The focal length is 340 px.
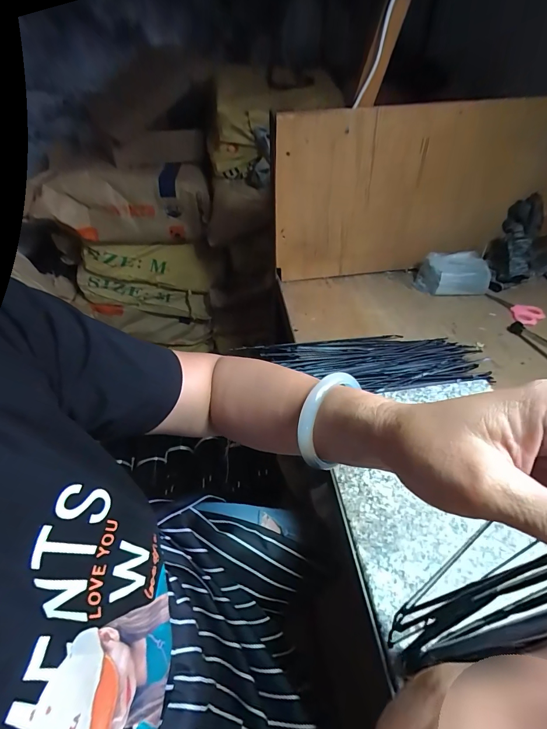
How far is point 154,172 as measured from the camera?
101.5 cm

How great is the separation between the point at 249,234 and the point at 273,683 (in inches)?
40.51

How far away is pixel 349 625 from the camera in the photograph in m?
0.678

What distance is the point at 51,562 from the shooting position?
20.1 centimetres

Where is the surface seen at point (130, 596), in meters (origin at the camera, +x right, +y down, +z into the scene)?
(-0.103, 0.167, 0.248)

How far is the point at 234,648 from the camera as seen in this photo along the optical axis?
422mm

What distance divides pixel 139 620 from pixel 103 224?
108.6cm

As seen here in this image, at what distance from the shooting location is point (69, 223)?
1.013 meters

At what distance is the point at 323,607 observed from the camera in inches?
27.73

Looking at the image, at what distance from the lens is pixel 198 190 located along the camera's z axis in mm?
1012

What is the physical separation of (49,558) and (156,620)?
0.380 feet

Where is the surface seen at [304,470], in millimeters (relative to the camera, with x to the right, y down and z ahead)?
(96, 334, 1080)

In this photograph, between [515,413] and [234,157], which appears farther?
[234,157]

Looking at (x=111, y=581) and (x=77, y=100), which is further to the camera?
(x=77, y=100)

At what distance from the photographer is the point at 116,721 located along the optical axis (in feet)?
0.677

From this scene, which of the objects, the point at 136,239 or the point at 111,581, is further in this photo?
the point at 136,239

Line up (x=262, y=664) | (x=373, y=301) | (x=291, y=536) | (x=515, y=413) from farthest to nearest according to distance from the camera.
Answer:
(x=373, y=301)
(x=291, y=536)
(x=262, y=664)
(x=515, y=413)

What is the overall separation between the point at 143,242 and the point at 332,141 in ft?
2.423

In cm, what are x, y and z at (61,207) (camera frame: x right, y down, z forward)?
(-61.3, -45.3, 99.6)

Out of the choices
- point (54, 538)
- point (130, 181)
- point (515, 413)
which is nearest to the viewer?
point (515, 413)

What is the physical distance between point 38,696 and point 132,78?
1668 millimetres

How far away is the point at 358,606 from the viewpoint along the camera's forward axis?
0.679 meters

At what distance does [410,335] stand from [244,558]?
448 millimetres
